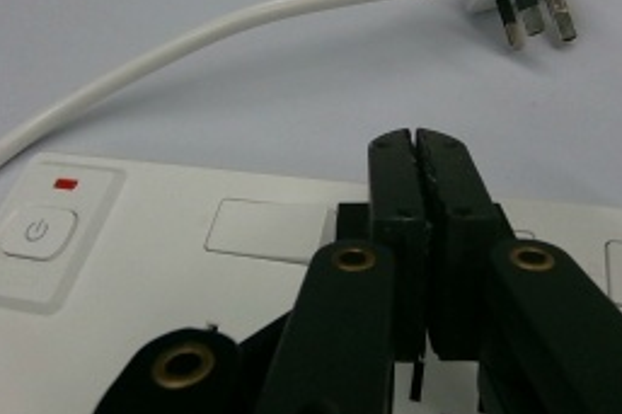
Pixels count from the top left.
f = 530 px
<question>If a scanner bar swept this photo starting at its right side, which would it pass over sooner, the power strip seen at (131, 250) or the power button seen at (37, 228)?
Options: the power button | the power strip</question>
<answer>the power strip</answer>
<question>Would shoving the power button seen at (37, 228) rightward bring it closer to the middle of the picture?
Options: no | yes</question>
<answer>yes</answer>
